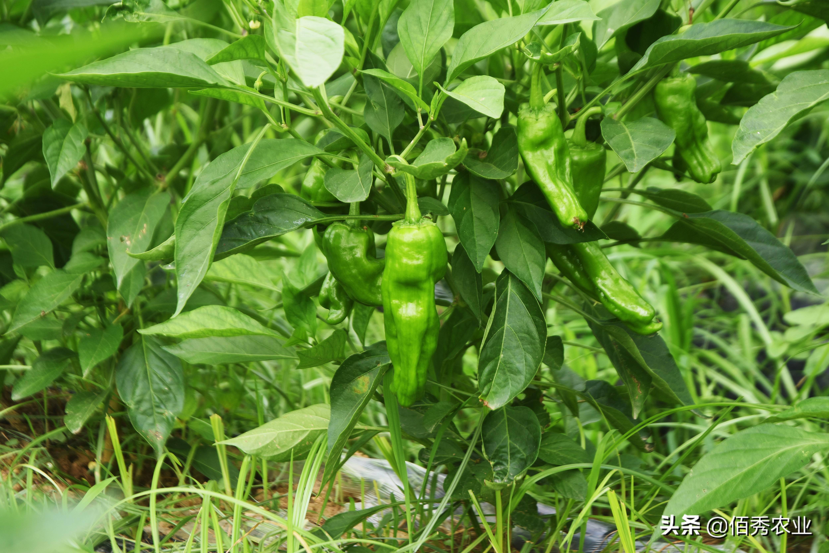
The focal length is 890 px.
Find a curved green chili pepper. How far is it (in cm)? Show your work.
Location: (412, 297)
Edges: (407, 404), (412, 177)
Span in the image = sqrt((412 - 407)^2 + (404 - 177)^2) = 227 px
Physical span ≈ 14.7 cm
Depth = focal length * physical span / span in the image = 890 * 14.7 / 227 = 57.6 cm
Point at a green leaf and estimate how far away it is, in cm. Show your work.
Location: (217, 201)
Edges: (176, 313), (283, 138)
Span in the image = sqrt((283 - 176)^2 + (313 - 138)^2) = 205 px
Physical span ≈ 12.6 cm
Depth = focal length * physical span / span in the image = 890 * 12.6 / 205 = 54.7 cm
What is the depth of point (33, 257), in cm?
79.6
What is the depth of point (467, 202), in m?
0.588
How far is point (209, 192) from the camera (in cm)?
55.4
